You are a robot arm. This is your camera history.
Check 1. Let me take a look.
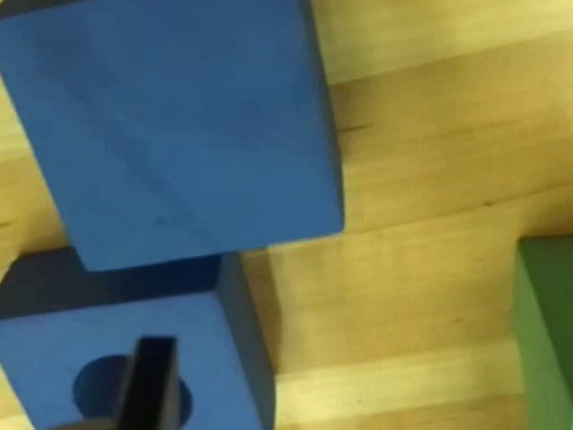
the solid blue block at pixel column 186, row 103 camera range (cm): 20.7
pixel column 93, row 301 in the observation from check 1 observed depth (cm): 24.7
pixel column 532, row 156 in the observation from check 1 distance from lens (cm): 25.0
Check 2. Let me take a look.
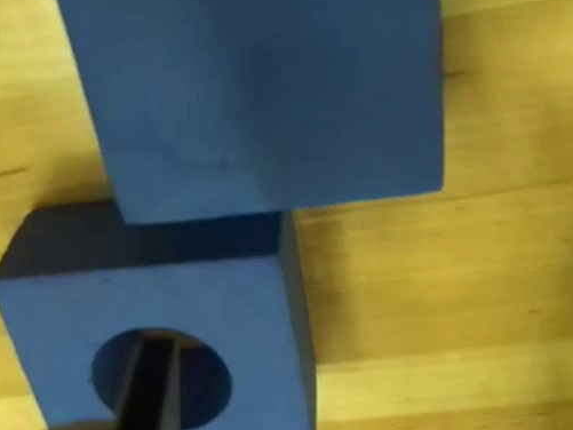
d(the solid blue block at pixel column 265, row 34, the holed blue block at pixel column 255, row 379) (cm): 9.6
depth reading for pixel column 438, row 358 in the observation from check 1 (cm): 29.2
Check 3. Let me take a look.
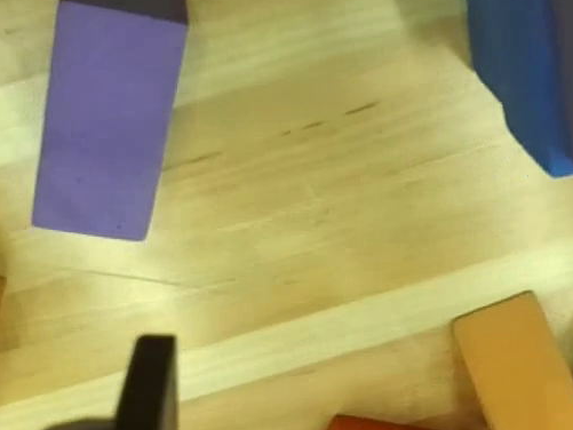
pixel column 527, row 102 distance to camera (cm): 23.6
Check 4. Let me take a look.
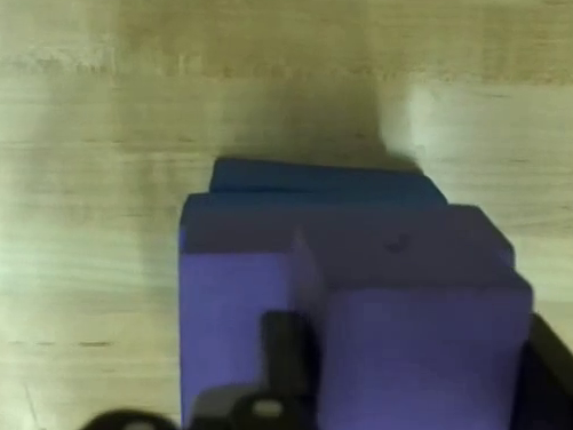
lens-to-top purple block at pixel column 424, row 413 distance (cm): 15.4
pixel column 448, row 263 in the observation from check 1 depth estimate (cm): 27.1
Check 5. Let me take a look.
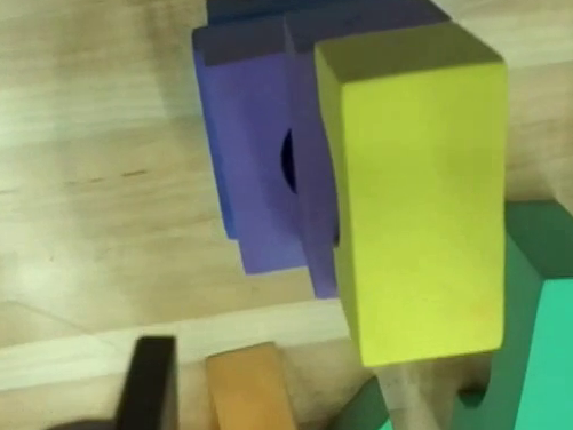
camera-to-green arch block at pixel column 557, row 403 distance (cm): 36.3
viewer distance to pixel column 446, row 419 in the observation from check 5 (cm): 46.3
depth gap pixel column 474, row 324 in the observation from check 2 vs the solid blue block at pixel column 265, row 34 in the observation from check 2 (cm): 8.0
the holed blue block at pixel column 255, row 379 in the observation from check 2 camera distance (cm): 22.4
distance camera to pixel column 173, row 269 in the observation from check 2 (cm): 20.6
